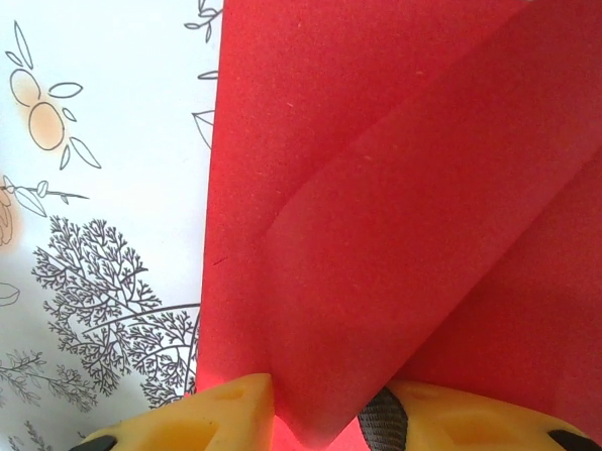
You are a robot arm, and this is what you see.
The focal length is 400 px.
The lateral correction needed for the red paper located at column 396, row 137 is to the right.
